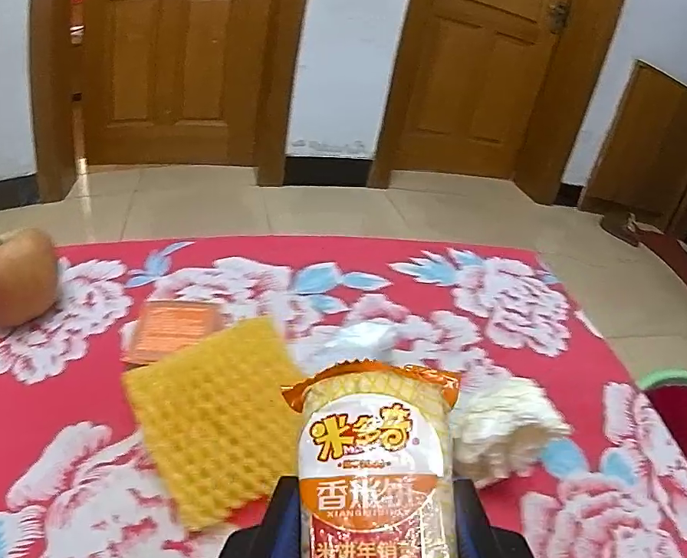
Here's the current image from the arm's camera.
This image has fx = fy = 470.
The crumpled white tissue at pixel [504, 427] lies at a distance from pixel [140, 34] of about 2007 millimetres.
The camera depth at the crumpled white tissue at pixel [504, 427] is 186 millimetres.
In camera coordinates, the red floral tablecloth at pixel [5, 477] has a depth of 183 millimetres.
The apple at pixel [13, 275] appears at a camera distance of 250 millimetres.
Along the camera's viewing axis, the orange-and-white snack packet at pixel [375, 530] is 92 millimetres out.
Of pixel [686, 195] and the orange box at pixel [174, 331], the one farther from the camera is pixel [686, 195].
Comparing pixel [140, 34] with pixel [175, 408], the nearer to the camera is pixel [175, 408].
